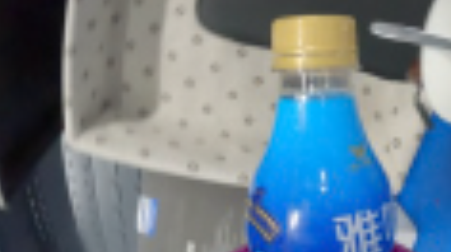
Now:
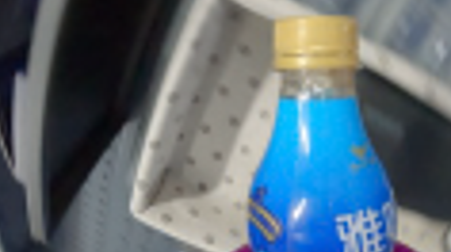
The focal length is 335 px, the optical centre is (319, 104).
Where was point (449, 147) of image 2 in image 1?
out of view
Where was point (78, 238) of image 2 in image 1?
[80, 248]
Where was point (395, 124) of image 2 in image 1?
out of view
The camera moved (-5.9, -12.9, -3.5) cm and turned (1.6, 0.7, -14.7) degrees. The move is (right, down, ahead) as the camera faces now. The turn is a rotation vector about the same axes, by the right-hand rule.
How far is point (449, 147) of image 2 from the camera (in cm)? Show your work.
In image 1: out of view, so can't triangulate
Depth by eye ≈ 29.4 cm
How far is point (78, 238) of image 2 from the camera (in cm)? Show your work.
In image 1: (80, 248)
Lens distortion: too large to triangulate
Depth by eye ≈ 61.9 cm
